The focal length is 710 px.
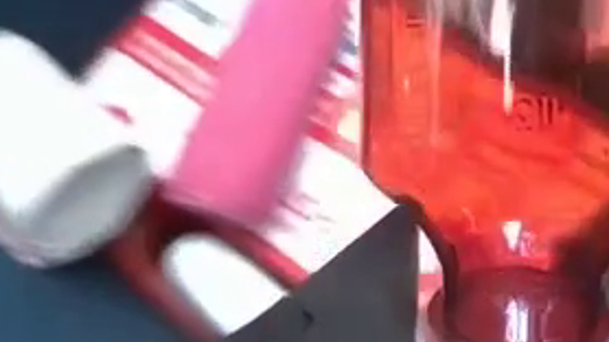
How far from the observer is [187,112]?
32.9 centimetres

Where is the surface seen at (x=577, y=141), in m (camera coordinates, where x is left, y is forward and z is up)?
(-0.032, 0.081, 0.003)

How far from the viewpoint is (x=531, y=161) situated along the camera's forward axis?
0.082 meters

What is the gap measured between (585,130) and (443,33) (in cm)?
2.1

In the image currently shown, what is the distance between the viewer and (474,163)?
8.5cm

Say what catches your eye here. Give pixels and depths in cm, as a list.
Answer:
- magenta block (257, 73): 30.9 cm

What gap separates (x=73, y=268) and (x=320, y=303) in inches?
10.00

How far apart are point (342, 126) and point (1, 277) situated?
0.136 m

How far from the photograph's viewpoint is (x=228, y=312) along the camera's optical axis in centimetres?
29.8

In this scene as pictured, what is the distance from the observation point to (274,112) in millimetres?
305

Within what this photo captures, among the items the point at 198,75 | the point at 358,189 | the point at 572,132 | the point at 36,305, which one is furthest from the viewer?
the point at 198,75

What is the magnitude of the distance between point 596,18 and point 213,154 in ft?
0.768

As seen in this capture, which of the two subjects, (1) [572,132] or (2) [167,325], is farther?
(2) [167,325]

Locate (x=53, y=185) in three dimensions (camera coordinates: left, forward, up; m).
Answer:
(0.088, 0.281, -0.004)

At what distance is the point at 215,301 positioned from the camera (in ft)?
0.991

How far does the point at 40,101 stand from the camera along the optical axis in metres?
0.297

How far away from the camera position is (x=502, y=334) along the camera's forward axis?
92mm
